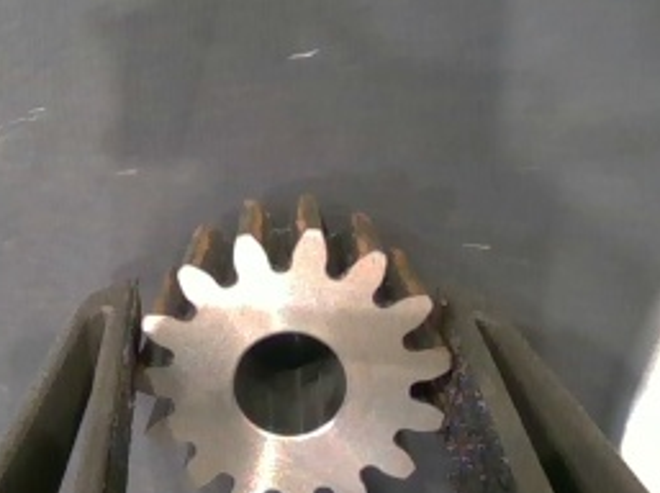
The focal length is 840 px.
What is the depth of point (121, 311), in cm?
11.5
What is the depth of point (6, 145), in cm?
13.0
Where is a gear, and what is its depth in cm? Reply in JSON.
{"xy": [291, 376], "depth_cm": 12.9}
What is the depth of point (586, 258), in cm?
12.9
